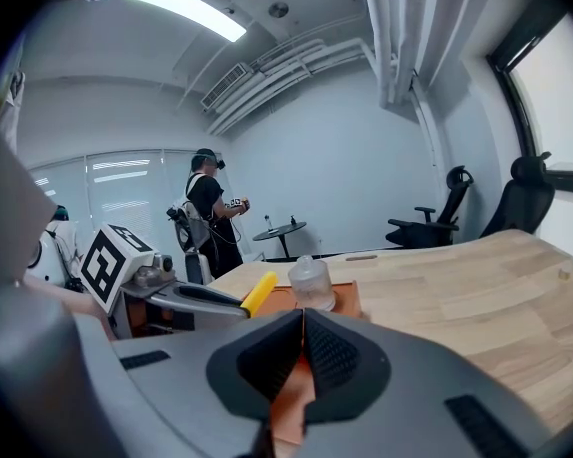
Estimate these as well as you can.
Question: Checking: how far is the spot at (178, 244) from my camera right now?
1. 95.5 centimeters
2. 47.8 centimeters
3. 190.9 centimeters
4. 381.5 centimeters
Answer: 3

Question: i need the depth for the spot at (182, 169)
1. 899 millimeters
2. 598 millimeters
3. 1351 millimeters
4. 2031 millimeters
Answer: 4

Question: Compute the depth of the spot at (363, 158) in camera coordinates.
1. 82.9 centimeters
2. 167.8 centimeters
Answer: 2

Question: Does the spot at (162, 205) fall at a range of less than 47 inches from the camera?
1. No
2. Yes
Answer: 1

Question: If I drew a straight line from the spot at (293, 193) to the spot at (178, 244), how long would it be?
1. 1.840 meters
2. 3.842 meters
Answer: 1

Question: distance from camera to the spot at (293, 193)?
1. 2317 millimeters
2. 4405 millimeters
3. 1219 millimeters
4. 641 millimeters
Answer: 1

